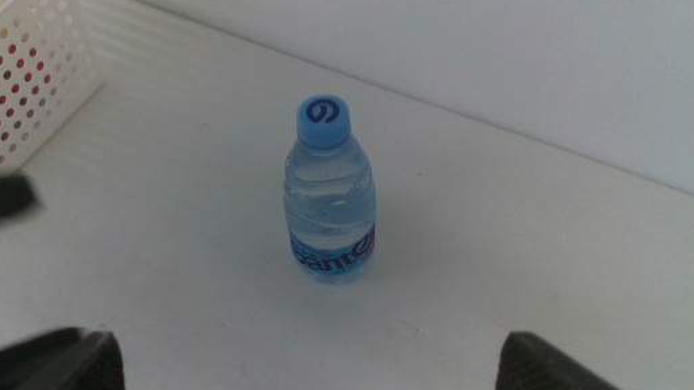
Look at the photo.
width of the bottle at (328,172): 2.3 inches
